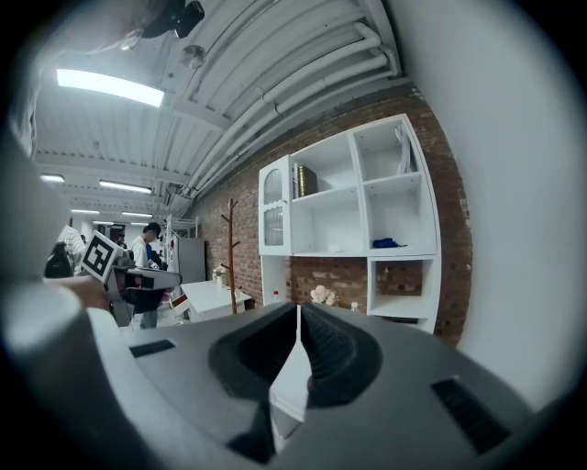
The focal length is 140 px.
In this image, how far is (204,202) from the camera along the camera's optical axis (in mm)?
2766

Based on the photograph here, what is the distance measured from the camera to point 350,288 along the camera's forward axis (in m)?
0.875

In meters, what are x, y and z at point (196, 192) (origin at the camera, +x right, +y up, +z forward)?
(-2.185, 0.923, 2.570)

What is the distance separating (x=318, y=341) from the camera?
7.9 centimetres

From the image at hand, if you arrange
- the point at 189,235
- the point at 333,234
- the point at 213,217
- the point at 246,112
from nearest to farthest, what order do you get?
the point at 333,234
the point at 246,112
the point at 213,217
the point at 189,235

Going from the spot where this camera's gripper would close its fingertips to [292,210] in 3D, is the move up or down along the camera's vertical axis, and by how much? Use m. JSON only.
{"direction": "up", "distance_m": 0.195}

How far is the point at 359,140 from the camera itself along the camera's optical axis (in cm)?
64.7

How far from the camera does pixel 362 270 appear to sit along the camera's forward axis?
32.92 inches

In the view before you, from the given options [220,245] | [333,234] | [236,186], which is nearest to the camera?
[333,234]

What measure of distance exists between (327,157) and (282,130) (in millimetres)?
910

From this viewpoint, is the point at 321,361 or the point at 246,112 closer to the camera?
the point at 321,361

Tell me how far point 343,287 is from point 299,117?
1.626 m

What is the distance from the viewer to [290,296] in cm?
118.6

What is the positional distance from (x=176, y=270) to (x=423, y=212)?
10.895 feet

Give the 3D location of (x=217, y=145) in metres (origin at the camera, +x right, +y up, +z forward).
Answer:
(-0.963, 1.086, 1.382)

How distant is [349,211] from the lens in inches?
32.93

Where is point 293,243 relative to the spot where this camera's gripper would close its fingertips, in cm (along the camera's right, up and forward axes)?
(-1.0, -0.1, 69.9)

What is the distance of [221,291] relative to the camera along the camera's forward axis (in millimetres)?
1628

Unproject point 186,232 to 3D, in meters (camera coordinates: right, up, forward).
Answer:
(-3.357, 0.056, 3.569)

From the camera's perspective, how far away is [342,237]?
86.0cm

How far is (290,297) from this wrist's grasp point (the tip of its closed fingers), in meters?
1.198

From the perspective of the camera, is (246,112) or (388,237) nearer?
(388,237)

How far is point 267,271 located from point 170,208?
496.8 centimetres

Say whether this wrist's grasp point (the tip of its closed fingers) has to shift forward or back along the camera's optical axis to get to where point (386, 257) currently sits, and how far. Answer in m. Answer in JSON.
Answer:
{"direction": "forward", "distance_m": 0.398}

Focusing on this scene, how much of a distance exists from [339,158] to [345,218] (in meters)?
0.409

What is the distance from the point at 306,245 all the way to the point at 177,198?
408.9 centimetres

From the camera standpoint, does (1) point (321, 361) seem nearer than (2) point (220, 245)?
Yes
